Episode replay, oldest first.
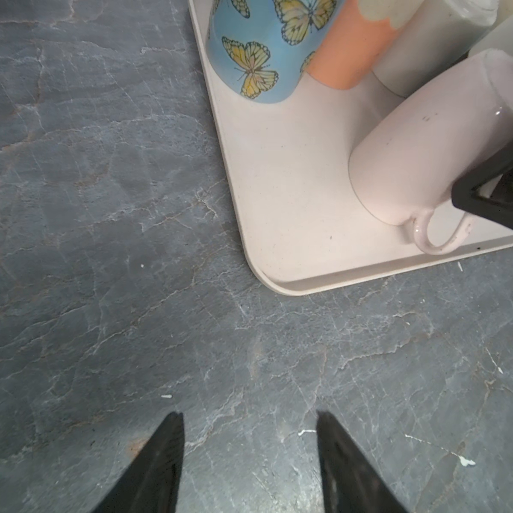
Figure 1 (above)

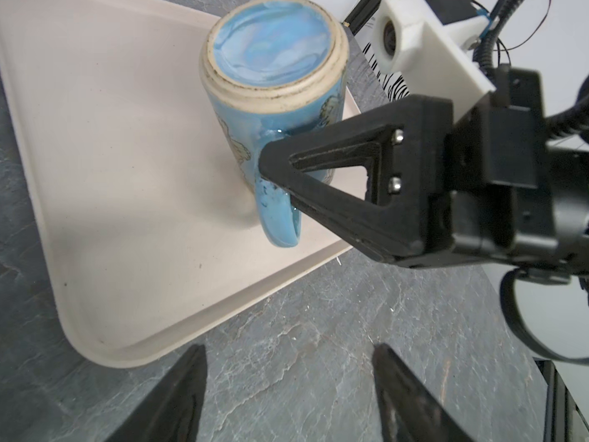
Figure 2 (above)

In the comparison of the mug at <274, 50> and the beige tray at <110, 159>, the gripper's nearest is the mug.
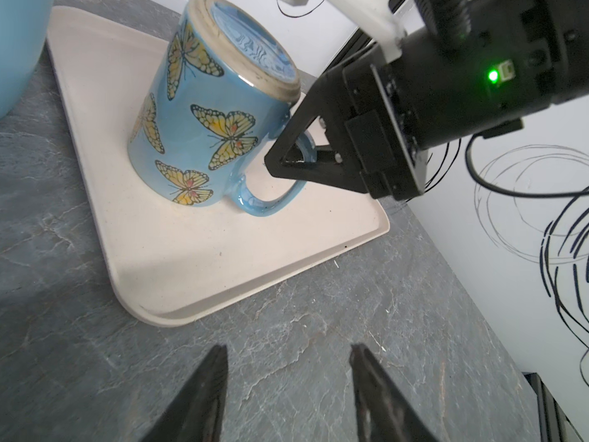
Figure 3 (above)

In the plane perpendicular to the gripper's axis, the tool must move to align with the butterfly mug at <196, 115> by 5 cm to the left and 5 cm up.
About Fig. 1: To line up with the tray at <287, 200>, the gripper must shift right.
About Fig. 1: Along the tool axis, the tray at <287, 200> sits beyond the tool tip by 15 cm.
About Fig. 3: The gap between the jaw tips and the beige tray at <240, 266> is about 13 cm.
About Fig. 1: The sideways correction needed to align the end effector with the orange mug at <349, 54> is 9 cm to the right.
